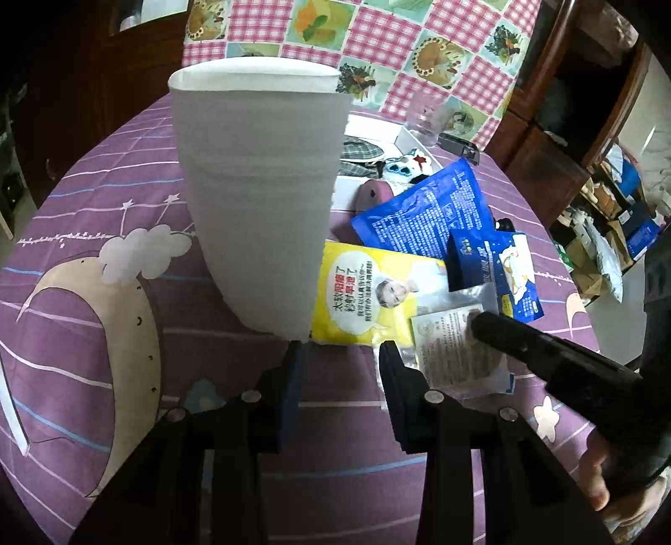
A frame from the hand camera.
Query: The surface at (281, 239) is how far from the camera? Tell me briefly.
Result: It's roughly 9.5 centimeters from the lens.
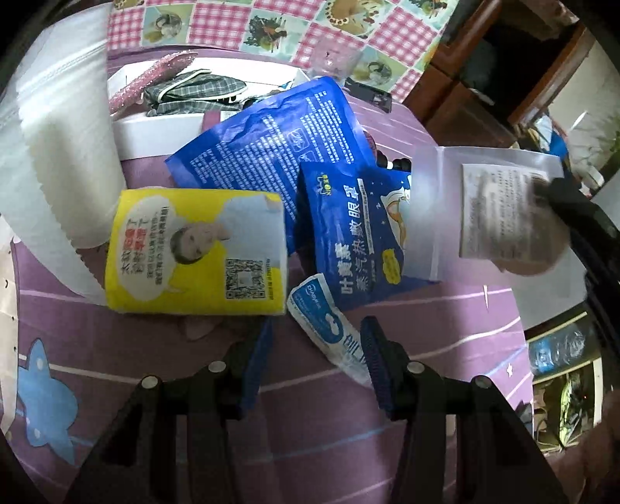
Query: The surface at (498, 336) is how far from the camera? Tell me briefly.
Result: It's roughly 20.1 centimeters from the lens.
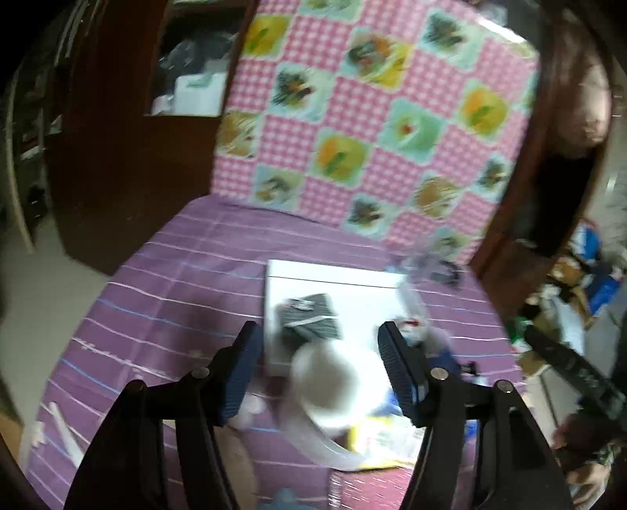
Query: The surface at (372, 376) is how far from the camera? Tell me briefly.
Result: It's roughly 16.4 centimeters from the lens.
